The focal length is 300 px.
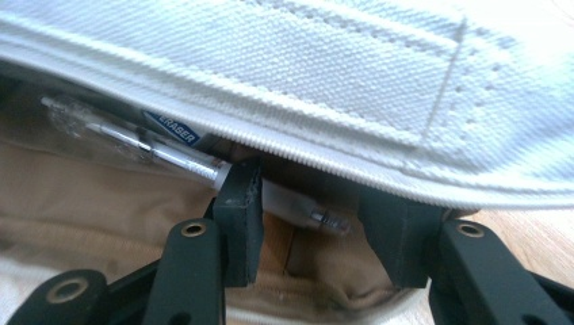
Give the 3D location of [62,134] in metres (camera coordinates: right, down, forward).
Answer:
(-0.087, -0.011, 0.114)

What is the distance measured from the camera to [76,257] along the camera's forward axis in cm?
9.4

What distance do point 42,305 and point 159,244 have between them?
0.151ft

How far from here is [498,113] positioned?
0.233ft

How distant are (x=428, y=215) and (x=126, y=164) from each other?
0.10 meters

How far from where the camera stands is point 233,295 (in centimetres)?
10.4

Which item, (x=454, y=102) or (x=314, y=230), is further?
(x=314, y=230)

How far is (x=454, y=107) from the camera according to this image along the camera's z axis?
0.07 m

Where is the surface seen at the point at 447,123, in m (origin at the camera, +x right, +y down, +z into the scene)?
(0.039, -0.009, 0.071)

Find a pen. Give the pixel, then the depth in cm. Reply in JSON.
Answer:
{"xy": [156, 153], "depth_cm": 10.5}

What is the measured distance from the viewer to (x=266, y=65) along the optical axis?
2.88 inches

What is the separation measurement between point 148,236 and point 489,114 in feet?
0.35

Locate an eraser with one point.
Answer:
[178,127]

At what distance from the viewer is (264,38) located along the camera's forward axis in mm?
72

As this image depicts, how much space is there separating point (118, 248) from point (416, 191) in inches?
3.61

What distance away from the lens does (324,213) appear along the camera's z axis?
0.11 meters

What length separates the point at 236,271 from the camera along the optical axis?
2.91 inches

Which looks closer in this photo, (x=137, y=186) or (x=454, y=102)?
(x=454, y=102)
